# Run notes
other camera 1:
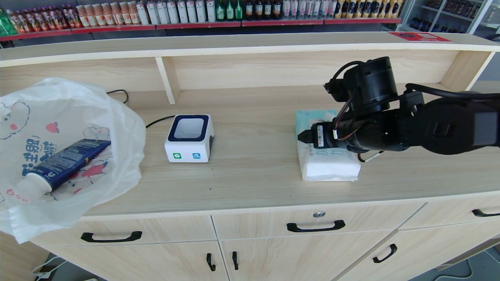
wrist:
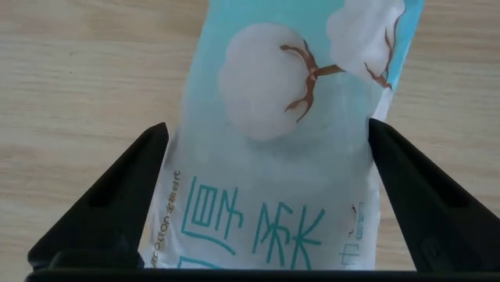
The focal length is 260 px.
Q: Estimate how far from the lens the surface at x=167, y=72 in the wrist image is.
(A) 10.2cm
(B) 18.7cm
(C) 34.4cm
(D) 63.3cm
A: (B)
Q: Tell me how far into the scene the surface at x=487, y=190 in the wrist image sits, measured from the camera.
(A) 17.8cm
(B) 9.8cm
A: (A)
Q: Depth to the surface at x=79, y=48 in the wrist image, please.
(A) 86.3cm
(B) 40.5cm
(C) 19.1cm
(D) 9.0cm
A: (C)
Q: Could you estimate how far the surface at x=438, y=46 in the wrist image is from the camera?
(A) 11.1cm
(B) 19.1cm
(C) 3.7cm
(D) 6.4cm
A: (B)
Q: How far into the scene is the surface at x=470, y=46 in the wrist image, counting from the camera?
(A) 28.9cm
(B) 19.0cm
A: (B)
